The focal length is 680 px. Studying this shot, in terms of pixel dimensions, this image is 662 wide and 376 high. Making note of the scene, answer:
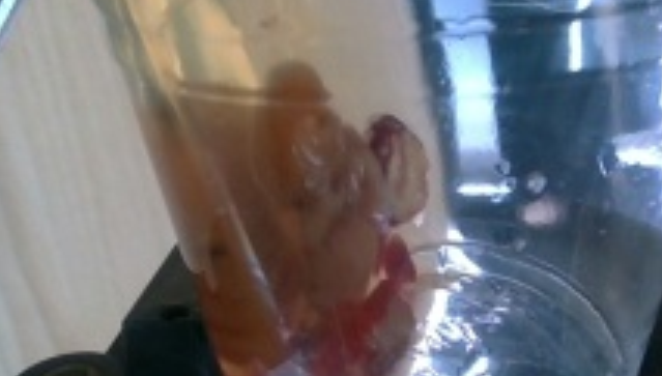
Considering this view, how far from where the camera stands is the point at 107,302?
0.973 feet

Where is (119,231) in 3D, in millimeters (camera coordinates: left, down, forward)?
(95, 20, 305)

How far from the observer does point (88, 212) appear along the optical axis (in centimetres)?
29.0

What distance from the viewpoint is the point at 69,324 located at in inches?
10.94

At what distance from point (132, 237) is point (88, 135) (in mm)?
51

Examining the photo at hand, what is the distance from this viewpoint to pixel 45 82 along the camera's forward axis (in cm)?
27.3

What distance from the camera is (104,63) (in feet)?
0.990

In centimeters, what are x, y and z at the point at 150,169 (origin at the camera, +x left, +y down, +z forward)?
(8.5, -0.8, 32.5)

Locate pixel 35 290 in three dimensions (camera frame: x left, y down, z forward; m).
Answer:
(0.115, 0.040, 0.263)

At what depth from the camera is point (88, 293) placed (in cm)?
28.8

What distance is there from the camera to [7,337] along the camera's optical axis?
25.1cm

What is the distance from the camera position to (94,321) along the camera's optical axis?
28.9 centimetres

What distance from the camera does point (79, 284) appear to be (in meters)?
0.283
